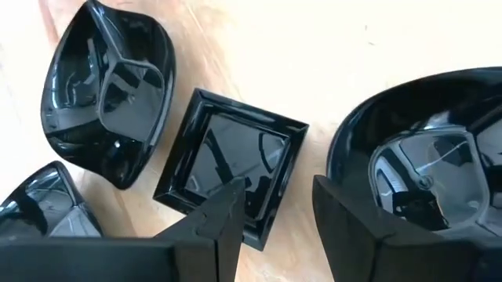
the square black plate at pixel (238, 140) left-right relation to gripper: left
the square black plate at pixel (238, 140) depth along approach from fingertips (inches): 1.3
